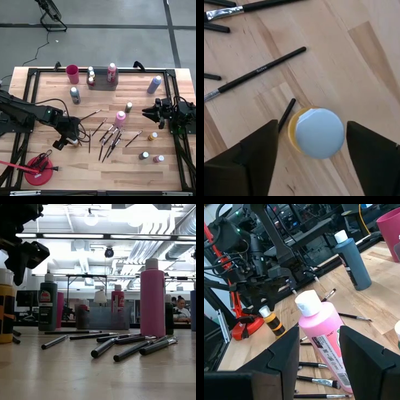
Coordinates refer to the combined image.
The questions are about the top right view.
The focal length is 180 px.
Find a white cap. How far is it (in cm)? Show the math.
Location: (319, 132)
Endpoints: (319, 108), (319, 158)
Apparent size = 158 − 108 = 50 px
True size ≈ 2.7 cm
Distance = focal length × true size ÷ apparent size = 180 × 2.7 ÷ 50 = 9.7 cm
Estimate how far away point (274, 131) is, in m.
0.09
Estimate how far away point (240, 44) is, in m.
0.20
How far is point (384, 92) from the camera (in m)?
0.21
